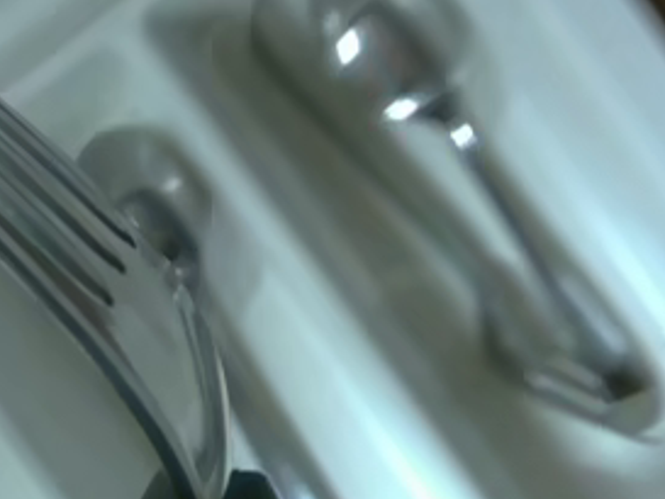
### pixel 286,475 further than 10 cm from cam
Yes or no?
Yes.

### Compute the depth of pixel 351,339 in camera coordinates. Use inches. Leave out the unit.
10.7

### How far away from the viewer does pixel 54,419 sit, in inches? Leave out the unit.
9.8

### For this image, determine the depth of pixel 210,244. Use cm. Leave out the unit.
27.2

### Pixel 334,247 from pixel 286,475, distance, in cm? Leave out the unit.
8.3

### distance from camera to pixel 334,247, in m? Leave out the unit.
0.274

